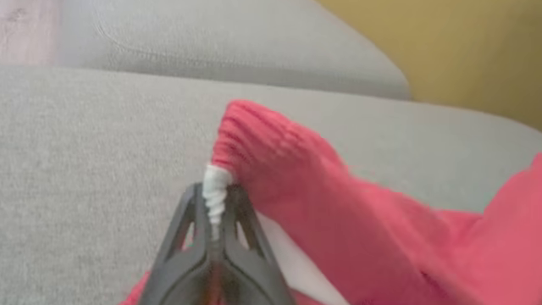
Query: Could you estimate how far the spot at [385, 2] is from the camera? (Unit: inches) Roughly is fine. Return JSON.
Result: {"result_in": 35}
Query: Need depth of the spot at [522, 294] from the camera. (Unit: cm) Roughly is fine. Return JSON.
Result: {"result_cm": 16}
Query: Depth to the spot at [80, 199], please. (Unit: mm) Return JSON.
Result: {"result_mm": 204}
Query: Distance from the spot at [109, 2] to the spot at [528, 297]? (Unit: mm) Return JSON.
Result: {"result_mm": 621}
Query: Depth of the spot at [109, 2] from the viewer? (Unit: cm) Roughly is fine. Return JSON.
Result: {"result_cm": 60}
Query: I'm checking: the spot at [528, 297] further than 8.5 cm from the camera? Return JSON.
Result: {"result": true}
